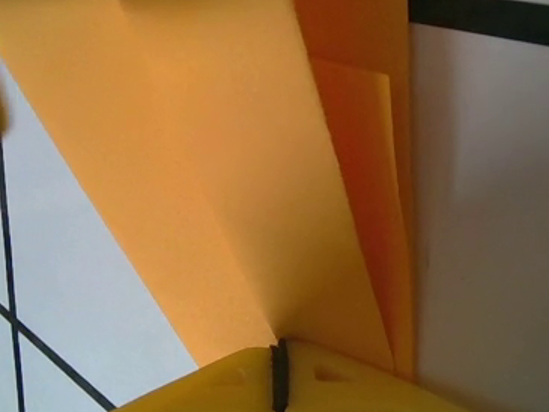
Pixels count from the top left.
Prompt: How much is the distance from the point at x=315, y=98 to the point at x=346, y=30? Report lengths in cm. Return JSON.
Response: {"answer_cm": 0.9}

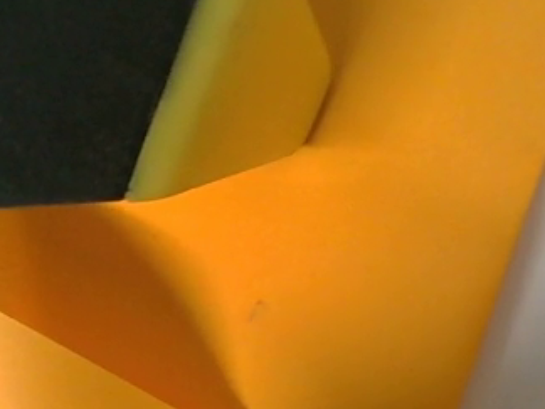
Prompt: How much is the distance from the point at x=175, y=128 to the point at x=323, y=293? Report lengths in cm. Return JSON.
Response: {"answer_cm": 3.9}

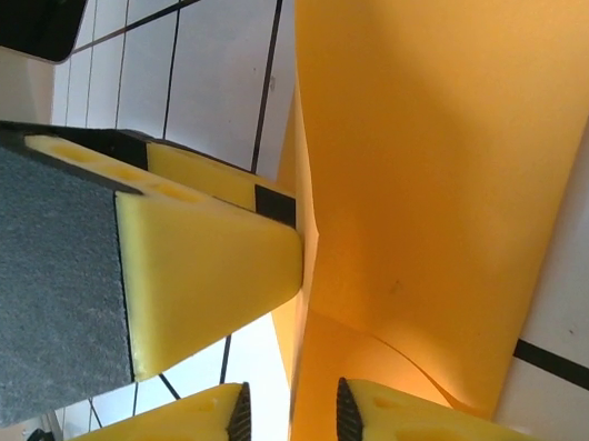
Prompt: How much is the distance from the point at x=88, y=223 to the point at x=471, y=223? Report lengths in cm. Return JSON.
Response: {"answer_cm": 8.0}

